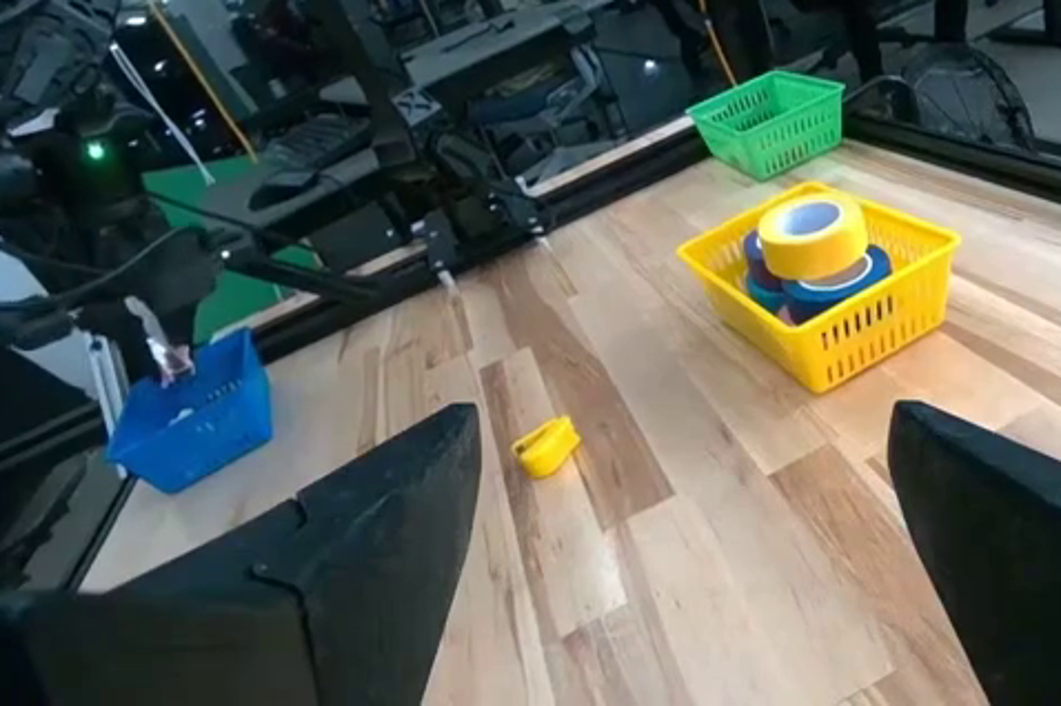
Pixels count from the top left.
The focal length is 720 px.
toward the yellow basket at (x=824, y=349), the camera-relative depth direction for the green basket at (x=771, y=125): closer
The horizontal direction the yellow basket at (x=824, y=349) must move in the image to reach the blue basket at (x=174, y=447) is left.
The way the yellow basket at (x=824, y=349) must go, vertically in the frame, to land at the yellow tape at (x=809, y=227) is up.
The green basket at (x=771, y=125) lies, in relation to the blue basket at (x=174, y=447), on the right side of it in the image.
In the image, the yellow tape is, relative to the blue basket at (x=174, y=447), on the right.
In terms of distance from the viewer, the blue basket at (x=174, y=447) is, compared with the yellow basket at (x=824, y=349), farther.
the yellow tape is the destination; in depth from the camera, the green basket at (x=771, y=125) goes closer
